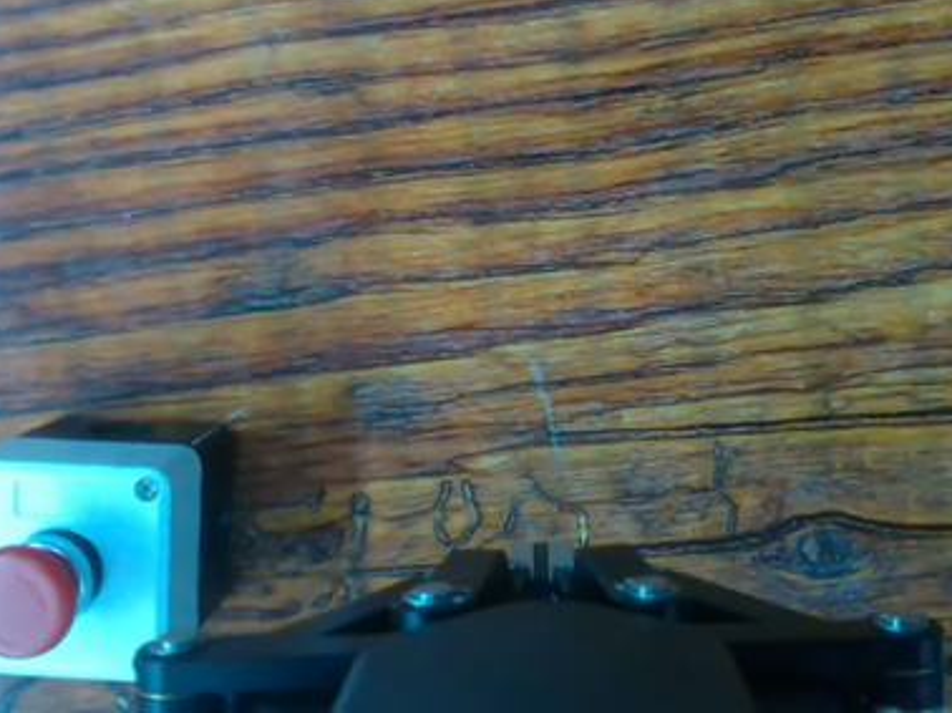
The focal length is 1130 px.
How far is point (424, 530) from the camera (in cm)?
43.2
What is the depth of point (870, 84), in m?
0.416
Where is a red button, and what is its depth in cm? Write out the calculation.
Position in the image: (18, 595)
Edges: (21, 547), (21, 658)
Span in the image = 658 - 547 = 111 px
Physical span ≈ 3.3 cm
Distance from the camera = focal length * physical span / span in the image = 1130 * 3.3 / 111 = 33.6 cm
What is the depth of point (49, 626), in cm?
33.8
